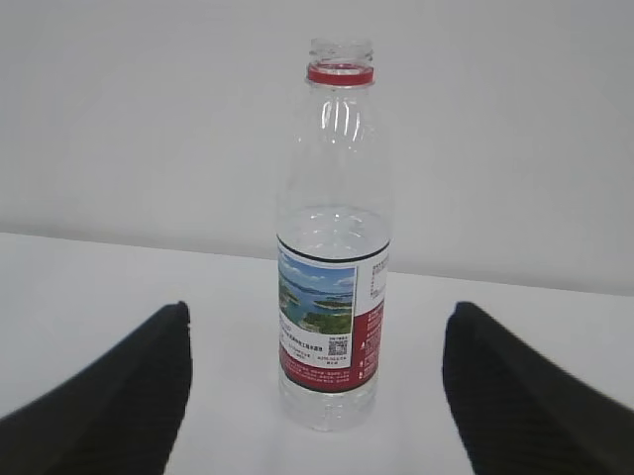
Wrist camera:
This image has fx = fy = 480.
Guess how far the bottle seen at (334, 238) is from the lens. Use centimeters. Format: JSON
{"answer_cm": 24.1}
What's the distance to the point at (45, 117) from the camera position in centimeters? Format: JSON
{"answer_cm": 47.0}
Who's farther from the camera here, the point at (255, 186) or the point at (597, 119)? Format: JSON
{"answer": "point at (255, 186)"}
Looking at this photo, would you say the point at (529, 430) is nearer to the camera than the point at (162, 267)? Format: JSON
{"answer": true}
